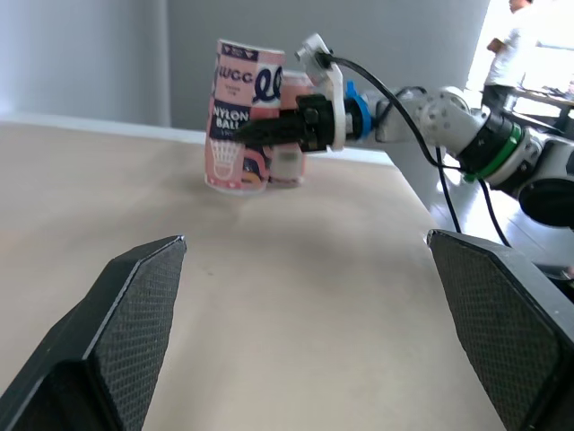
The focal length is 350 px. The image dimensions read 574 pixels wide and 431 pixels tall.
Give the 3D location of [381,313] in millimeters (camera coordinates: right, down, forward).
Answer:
(77, 81, 291)

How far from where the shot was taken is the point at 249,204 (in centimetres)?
44.4

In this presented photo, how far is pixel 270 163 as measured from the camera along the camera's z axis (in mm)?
454

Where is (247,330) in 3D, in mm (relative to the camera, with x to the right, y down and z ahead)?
(-30, 83, 255)

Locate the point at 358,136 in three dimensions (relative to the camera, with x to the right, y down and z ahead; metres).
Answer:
(0.080, -0.089, 0.399)

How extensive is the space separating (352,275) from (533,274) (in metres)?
0.271

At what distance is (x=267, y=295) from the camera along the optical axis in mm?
293

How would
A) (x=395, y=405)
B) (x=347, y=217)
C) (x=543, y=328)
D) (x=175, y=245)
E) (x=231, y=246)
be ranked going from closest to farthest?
(x=543, y=328) < (x=175, y=245) < (x=395, y=405) < (x=231, y=246) < (x=347, y=217)

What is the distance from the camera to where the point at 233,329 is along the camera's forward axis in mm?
254

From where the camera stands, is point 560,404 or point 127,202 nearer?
point 560,404

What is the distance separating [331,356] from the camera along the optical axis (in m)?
0.244

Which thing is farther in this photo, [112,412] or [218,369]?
[218,369]

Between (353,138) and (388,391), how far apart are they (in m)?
0.270

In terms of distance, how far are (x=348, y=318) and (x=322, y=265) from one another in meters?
0.073

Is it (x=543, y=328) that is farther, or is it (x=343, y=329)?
(x=343, y=329)

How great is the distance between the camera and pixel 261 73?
0.373m

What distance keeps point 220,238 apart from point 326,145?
0.506 feet

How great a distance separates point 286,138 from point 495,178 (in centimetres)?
22.6

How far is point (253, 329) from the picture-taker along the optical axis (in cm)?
25.8

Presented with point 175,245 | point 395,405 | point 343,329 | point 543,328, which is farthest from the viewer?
point 343,329

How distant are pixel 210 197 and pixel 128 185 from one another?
0.357ft

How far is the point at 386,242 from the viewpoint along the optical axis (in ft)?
1.311

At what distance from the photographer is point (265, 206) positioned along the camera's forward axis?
447mm
